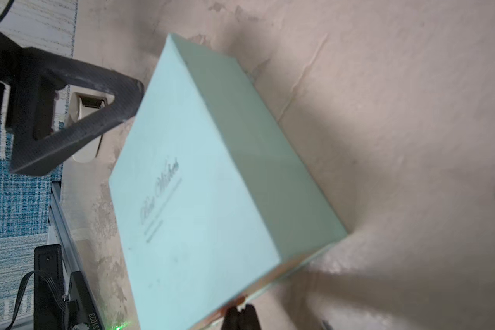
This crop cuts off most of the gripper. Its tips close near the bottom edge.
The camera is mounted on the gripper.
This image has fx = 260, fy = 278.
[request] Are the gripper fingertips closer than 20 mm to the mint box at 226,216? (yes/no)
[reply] no
